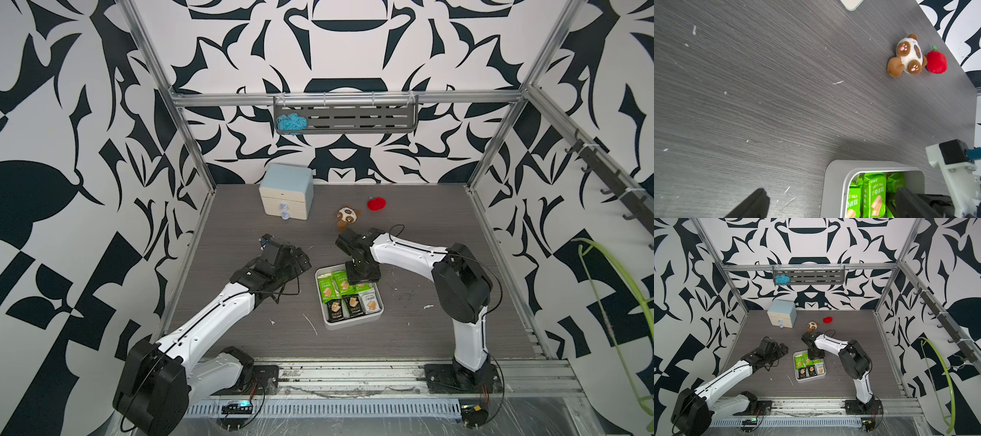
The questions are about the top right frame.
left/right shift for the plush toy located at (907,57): right by 17.4 centimeters
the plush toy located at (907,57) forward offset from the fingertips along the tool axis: 26.2 centimeters
